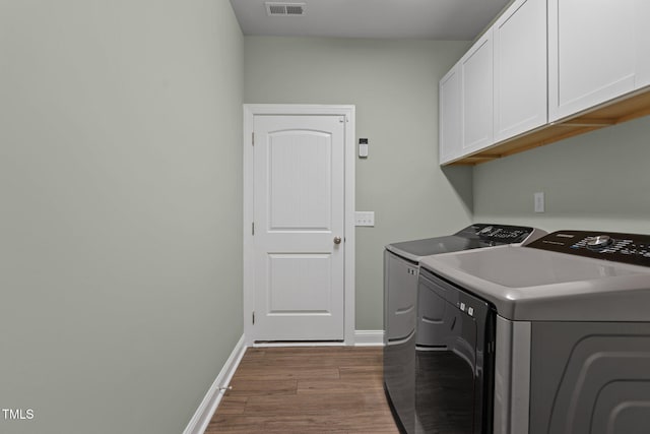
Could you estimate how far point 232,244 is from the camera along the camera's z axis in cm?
249

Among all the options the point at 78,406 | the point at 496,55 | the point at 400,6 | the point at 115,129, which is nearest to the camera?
the point at 78,406

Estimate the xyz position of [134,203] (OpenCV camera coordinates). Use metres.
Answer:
(-0.63, -0.04, 1.12)

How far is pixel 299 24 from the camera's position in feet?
8.71

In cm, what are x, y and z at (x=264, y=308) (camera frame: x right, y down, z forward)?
(-52, 78, 289)

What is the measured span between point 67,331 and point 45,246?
8.7 inches

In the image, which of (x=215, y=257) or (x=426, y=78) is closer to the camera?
(x=215, y=257)

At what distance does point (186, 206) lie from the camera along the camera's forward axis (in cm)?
158

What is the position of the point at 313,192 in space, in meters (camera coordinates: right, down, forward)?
(-0.10, -0.21, 2.87)

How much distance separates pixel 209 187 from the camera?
1955mm

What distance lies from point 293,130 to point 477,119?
4.74ft

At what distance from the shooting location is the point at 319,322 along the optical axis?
9.52 feet

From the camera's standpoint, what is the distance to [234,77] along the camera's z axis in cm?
253

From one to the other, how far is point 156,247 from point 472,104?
210 cm

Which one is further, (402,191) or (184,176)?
(402,191)

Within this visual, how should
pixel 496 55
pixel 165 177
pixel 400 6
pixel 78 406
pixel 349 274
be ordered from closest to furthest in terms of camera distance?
pixel 78 406 < pixel 165 177 < pixel 496 55 < pixel 400 6 < pixel 349 274

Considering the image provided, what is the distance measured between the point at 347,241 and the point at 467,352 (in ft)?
6.42

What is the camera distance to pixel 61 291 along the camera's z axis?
2.60ft

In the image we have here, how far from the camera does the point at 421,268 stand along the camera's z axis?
4.49 feet

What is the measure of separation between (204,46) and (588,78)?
5.95ft

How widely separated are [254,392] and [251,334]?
2.51 feet

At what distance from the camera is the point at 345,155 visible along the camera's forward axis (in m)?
2.88

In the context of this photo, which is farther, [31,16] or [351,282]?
[351,282]
